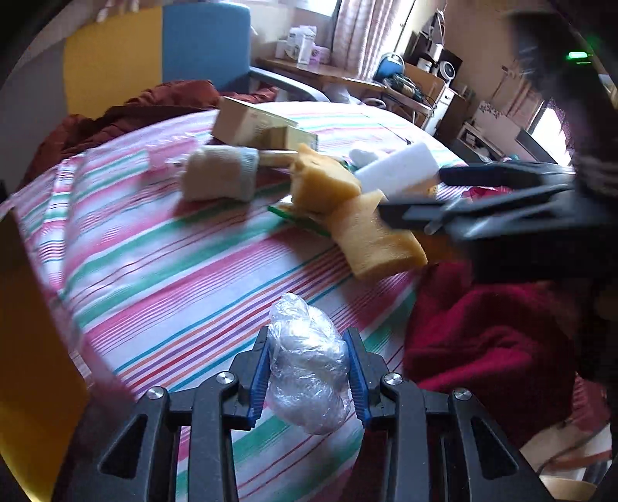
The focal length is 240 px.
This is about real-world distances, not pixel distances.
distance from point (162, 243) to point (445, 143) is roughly 2.7 metres
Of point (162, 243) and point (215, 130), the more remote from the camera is point (215, 130).
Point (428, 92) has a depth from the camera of 1.4 metres.
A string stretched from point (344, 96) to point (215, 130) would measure 1.0 metres.
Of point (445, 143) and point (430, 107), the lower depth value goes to point (430, 107).
